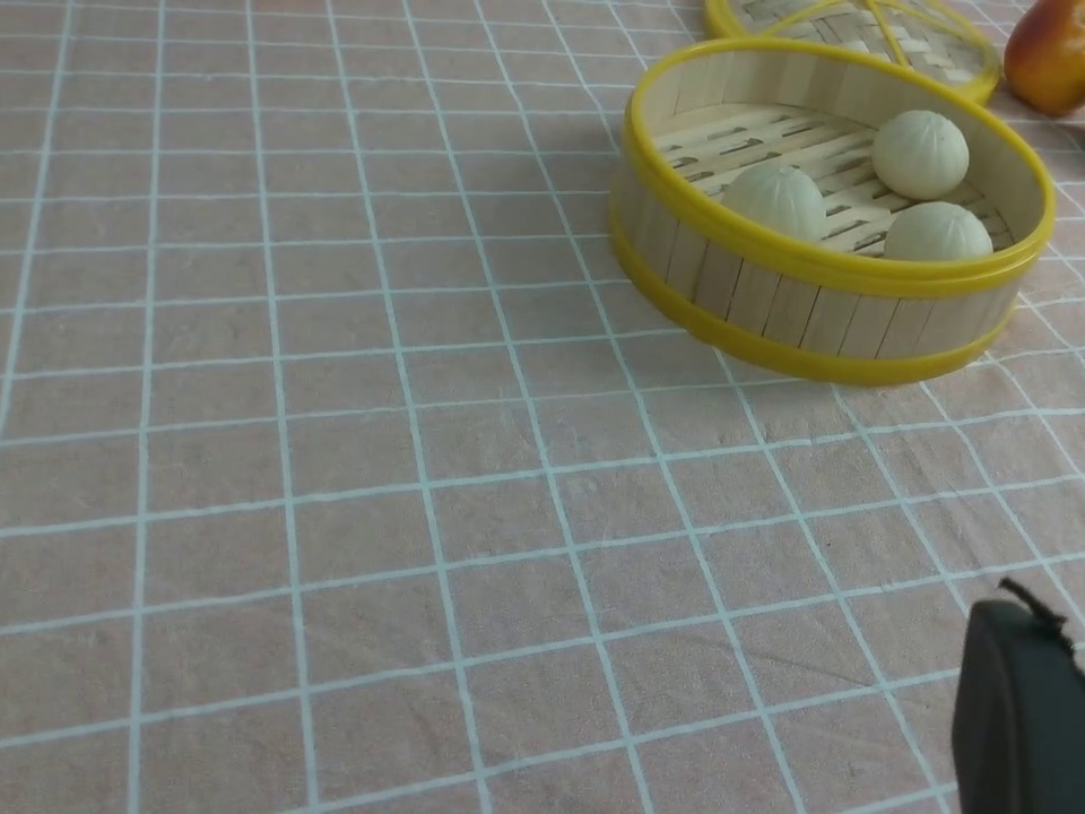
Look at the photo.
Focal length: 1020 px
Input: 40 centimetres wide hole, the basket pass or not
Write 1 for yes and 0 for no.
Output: 1
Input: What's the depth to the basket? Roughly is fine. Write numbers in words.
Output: forty-seven centimetres
